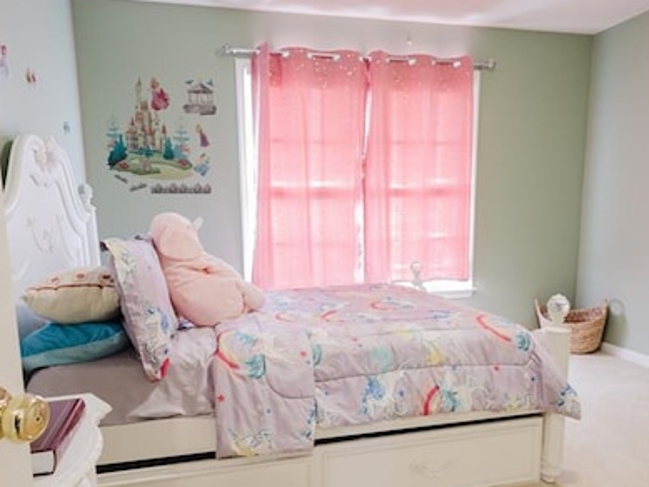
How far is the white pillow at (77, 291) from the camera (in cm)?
156.0
